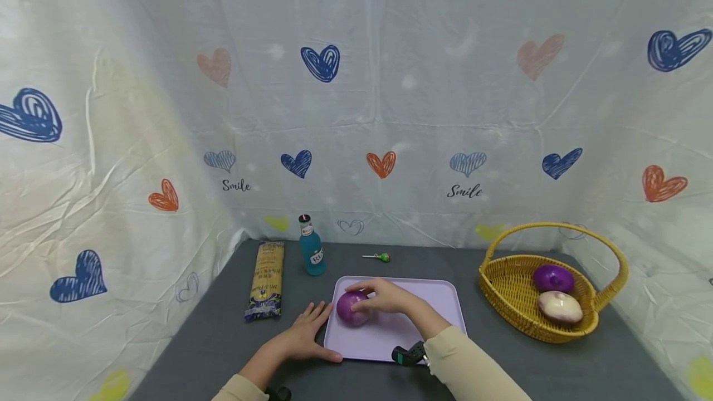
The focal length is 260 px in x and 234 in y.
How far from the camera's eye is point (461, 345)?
41.9 cm

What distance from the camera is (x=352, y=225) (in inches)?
30.93

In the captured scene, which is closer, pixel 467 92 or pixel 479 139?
pixel 467 92

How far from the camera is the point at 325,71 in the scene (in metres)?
0.52

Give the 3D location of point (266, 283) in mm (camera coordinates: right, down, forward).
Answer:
(-239, 236, 677)

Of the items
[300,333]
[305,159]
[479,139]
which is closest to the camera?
[300,333]

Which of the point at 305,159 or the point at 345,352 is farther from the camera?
the point at 305,159

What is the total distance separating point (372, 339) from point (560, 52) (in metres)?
0.71

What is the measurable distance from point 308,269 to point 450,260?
40.0 centimetres

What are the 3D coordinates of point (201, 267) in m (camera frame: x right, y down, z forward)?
(-0.410, 0.193, 0.684)

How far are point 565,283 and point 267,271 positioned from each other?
71.4 centimetres

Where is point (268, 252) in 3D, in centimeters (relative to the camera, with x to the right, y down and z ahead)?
(-26.5, 16.8, 76.4)

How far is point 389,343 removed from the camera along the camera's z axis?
0.56 meters

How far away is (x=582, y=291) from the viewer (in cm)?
59.0

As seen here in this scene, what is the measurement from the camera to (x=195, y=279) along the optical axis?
0.67m

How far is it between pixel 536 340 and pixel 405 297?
31.3cm

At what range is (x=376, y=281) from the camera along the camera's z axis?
22.33 inches

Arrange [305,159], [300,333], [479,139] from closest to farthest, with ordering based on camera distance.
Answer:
1. [300,333]
2. [479,139]
3. [305,159]

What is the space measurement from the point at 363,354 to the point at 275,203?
0.48 metres

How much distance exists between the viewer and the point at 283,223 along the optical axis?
81.4cm

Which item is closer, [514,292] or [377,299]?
[377,299]

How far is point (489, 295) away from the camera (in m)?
0.62

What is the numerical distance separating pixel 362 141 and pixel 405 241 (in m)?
0.38
